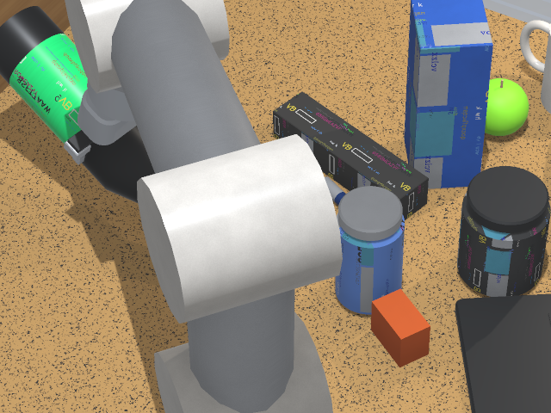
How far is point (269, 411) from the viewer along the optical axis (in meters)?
1.277

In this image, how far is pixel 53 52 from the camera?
1610 mm

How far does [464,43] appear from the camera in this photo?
1.544m

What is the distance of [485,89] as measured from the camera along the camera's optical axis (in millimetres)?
1583

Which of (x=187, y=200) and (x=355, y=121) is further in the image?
(x=355, y=121)

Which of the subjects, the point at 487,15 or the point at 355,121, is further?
the point at 487,15

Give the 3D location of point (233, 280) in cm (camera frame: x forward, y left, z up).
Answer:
(111.5, 2.9, -5.1)

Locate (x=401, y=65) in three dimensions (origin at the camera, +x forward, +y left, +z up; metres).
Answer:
(1.814, -0.141, 0.157)

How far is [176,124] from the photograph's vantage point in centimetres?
120.8

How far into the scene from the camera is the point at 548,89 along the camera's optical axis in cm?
173.8

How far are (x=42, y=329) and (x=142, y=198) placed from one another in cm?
44.8

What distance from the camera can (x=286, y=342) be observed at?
4.036ft

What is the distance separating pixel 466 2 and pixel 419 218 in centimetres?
22.6

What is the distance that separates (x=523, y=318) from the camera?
1546 mm

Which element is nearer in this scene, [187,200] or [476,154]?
[187,200]

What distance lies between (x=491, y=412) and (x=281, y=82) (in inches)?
19.61

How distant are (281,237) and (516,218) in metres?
0.448

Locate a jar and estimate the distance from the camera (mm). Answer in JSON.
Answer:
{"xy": [504, 231], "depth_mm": 1509}
